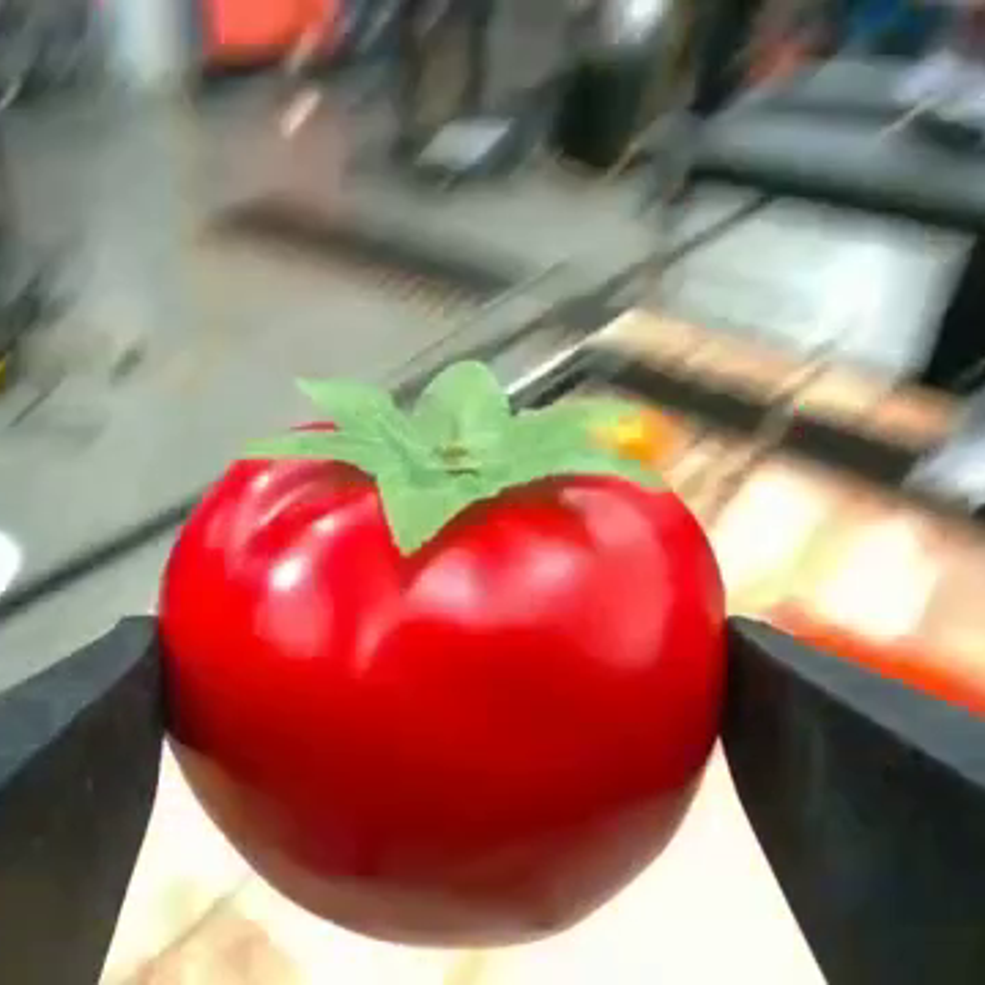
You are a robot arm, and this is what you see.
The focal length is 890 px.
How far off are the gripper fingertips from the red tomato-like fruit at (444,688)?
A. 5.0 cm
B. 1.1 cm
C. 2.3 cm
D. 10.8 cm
C

